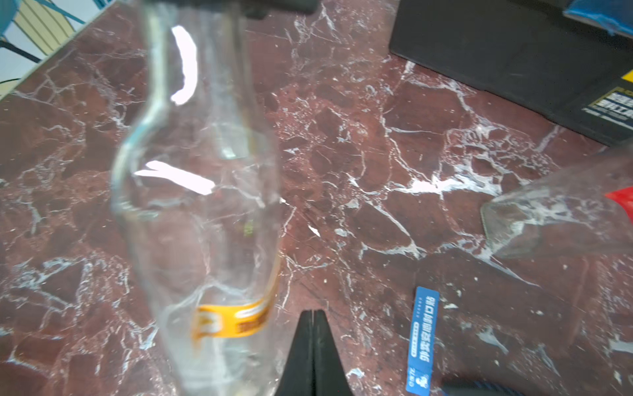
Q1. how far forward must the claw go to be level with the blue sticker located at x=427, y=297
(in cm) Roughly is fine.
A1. 8 centimeters

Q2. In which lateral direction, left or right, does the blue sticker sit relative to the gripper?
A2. right

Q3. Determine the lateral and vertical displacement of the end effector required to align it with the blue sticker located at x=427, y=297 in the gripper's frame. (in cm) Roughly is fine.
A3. right 11 centimeters and down 9 centimeters

